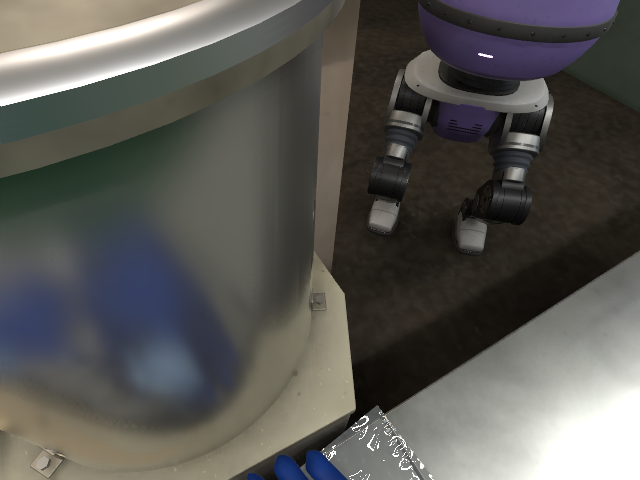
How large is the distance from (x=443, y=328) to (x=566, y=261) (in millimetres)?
590

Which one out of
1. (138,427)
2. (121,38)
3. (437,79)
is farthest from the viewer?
(437,79)

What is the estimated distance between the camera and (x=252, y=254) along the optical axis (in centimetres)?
19.1

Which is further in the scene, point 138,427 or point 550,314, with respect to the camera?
point 550,314

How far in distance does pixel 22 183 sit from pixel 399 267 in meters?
1.363

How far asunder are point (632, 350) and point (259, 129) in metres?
0.472

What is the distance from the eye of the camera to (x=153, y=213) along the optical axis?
13.1 centimetres

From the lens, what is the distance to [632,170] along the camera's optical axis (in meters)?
1.810

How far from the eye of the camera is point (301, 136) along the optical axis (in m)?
0.186

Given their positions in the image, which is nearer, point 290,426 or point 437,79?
point 290,426

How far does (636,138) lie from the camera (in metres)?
1.973

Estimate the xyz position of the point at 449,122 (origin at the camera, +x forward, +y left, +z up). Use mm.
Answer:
(1143, -378, 343)

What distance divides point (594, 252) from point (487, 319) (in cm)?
57.3

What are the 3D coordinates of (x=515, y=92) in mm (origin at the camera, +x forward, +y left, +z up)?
(1065, -532, 401)

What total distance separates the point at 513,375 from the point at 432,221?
121.0 cm

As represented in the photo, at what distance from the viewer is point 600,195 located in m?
1.694

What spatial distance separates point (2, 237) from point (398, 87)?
1193 millimetres

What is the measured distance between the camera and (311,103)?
18.8 cm

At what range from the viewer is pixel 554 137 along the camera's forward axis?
195.1cm

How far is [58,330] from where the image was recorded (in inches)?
5.80

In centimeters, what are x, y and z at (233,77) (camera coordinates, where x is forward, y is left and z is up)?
(10.9, 2.4, 4.5)

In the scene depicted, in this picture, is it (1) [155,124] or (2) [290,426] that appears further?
(2) [290,426]

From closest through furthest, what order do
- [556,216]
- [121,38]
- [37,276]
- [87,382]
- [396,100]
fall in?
[121,38]
[37,276]
[87,382]
[396,100]
[556,216]
